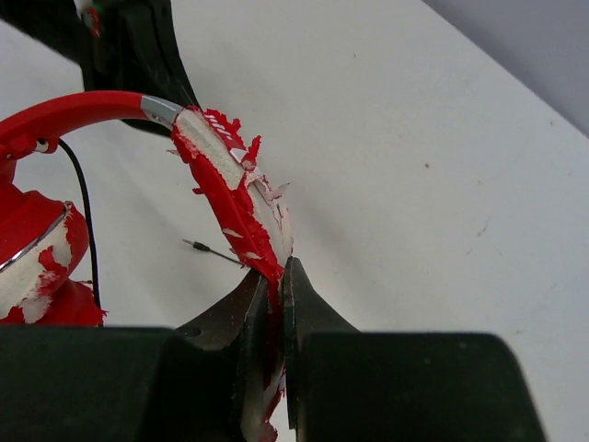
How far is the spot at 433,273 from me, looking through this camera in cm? 43.9 cm
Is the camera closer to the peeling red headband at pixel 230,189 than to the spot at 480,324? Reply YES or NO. YES
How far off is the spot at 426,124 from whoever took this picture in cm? 50.5 cm
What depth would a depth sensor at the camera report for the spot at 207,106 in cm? 50.7 cm
